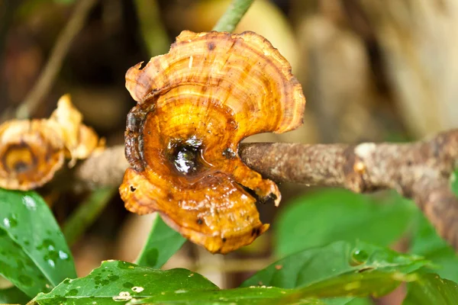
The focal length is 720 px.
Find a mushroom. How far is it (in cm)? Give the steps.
Location: (207, 134)
Edge pixels: (185, 236), (228, 33)
Apparent size = sqrt((228 - 185)**2 + (236 - 33)**2) = 208 px
Physical size ~ 5.6 cm
Distance = focal length * physical size / apparent size = 720 * 5.6 / 208 = 19.4 cm
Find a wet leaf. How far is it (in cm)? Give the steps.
Location: (335, 266)
Edge pixels: (242, 284), (425, 260)
Apparent size = sqrt((425 - 242)**2 + (284 - 260)**2) = 185 px
Physical size ~ 5.9 cm
Distance = focal length * physical size / apparent size = 720 * 5.9 / 185 = 23.0 cm
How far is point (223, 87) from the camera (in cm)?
19.5
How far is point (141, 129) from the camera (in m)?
0.193
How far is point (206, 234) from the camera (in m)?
0.183
